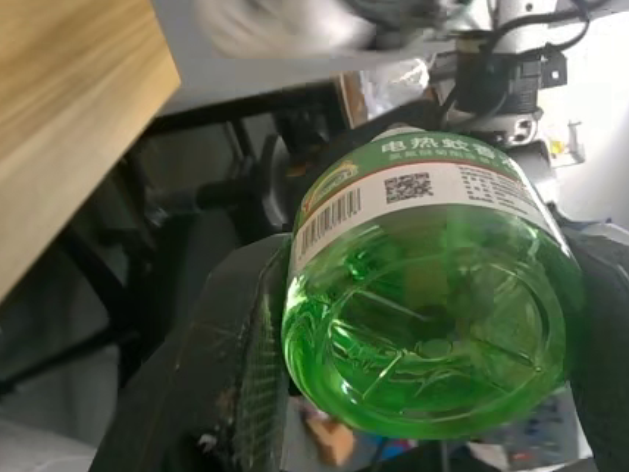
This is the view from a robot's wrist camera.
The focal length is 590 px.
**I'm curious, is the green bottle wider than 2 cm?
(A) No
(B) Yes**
B

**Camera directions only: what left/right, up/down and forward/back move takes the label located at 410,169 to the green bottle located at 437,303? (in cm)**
right 0.4 cm, then down 1.9 cm, then back 0.2 cm

